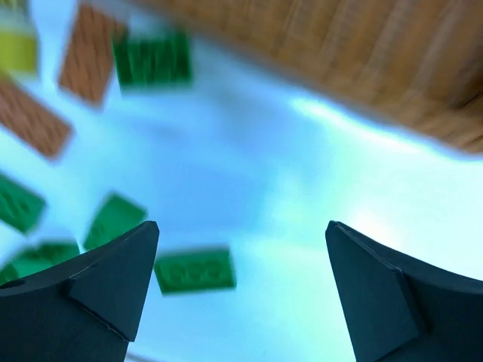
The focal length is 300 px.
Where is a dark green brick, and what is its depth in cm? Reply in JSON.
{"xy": [20, 207], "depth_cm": 24.0}
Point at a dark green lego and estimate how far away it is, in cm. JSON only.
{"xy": [200, 271], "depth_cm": 24.3}
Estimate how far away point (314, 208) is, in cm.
22.2
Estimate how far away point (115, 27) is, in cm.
18.9
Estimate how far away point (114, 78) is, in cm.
20.4
